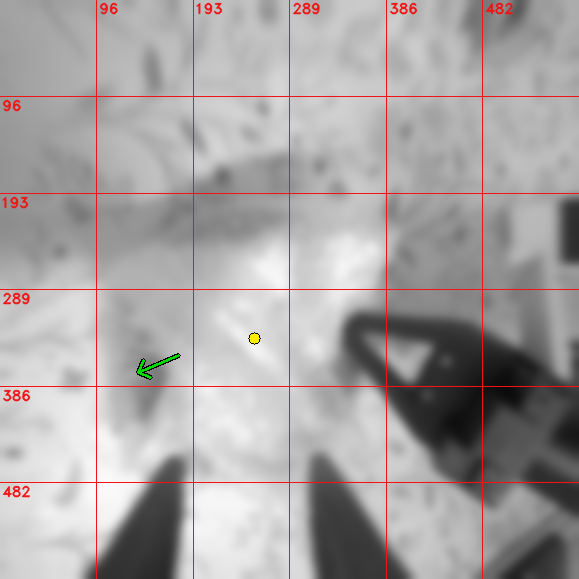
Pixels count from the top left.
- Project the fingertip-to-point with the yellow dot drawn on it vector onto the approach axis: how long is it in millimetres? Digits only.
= 80
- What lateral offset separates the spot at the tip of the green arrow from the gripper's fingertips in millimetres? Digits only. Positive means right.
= -64
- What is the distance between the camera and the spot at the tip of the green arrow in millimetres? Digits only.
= 178
